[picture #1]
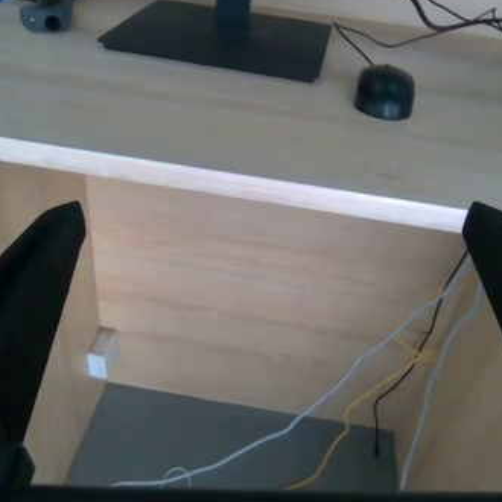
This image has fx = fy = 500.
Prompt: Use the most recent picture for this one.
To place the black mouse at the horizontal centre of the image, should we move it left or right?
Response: left

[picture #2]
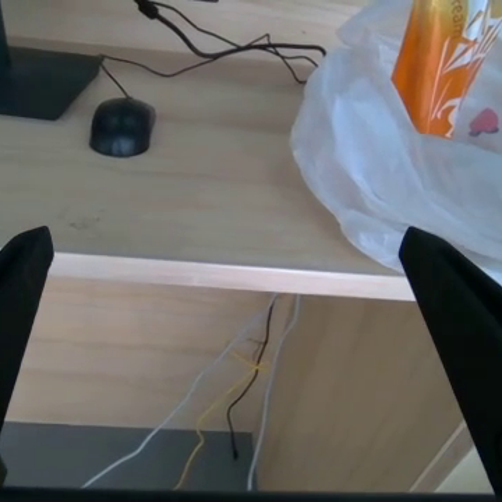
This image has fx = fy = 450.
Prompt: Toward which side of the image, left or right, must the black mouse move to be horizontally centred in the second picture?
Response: right

